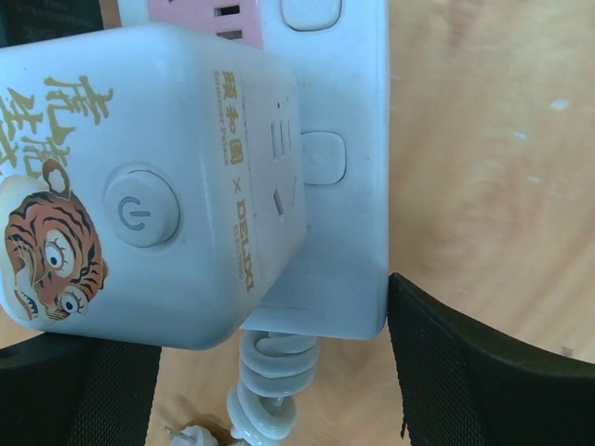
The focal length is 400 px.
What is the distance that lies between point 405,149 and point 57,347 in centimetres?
12.1

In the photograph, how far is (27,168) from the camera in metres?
0.068

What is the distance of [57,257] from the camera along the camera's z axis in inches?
2.84

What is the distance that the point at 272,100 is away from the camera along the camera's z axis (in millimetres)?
89

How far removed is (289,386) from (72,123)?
0.377 ft

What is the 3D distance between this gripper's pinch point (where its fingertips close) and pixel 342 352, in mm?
52

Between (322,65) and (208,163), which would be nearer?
(208,163)

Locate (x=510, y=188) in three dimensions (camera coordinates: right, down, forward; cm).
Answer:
(7.5, -1.2, 14.3)

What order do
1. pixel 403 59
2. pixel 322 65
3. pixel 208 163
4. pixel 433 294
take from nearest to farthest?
pixel 208 163, pixel 322 65, pixel 403 59, pixel 433 294

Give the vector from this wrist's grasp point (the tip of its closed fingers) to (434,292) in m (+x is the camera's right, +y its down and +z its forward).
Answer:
(0.060, 0.007, 0.011)

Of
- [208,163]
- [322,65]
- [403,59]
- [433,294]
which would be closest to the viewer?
[208,163]

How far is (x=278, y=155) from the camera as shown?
0.305 ft

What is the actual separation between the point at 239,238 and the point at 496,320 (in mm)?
130

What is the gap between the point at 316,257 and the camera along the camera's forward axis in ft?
0.409

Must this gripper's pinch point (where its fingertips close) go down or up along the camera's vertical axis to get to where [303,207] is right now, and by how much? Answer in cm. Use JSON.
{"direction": "up", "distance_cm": 2.4}

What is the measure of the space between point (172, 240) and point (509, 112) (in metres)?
0.121

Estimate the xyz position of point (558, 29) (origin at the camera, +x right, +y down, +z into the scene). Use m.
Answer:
(0.080, -0.060, 0.126)

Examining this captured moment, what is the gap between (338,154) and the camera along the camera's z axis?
0.372 ft

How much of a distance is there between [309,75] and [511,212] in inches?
3.52

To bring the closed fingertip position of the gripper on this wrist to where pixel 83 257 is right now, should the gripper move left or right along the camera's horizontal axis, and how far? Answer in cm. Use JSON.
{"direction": "left", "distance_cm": 3.3}

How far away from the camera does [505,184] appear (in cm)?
14.3

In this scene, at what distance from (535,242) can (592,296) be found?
0.031 metres

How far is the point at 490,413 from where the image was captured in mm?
71

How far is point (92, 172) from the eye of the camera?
6.5 cm

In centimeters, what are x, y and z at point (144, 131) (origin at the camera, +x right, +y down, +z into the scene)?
(-2.4, -1.4, 6.1)

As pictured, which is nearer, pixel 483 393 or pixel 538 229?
pixel 483 393

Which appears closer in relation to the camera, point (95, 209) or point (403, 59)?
point (95, 209)
